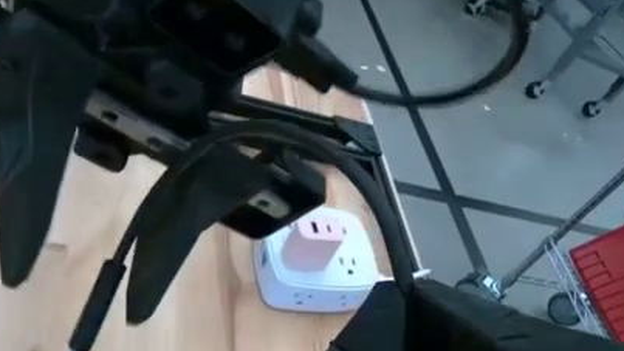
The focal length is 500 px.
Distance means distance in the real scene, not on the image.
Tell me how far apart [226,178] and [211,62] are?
0.046 m

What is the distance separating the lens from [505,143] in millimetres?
2644

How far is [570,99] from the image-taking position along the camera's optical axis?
139.12 inches

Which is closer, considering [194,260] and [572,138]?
[194,260]

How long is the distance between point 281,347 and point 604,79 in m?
4.287

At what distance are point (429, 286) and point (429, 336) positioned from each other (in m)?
0.017

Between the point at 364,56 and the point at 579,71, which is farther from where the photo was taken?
the point at 579,71

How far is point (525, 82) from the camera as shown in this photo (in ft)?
11.281

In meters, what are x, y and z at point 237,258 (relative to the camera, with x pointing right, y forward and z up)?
(-0.069, 0.475, -0.079)

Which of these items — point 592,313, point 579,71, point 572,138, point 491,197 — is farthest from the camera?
point 579,71

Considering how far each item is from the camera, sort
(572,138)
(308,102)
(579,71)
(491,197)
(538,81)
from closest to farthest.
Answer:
(308,102) → (491,197) → (572,138) → (538,81) → (579,71)

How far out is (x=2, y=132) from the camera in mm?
181

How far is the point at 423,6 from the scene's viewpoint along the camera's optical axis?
3.683 meters

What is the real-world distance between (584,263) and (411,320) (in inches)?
54.75

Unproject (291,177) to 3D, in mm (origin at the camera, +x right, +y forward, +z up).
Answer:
(-9, 230, -1)

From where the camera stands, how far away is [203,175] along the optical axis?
201 millimetres

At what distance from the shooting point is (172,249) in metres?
0.184

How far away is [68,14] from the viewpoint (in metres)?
0.177

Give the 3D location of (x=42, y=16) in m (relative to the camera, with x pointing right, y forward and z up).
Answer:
(-0.087, 0.173, 0.051)

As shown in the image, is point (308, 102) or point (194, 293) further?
point (308, 102)

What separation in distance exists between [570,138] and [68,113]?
3.362 m

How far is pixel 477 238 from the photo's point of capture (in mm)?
1912

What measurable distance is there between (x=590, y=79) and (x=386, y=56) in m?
1.984
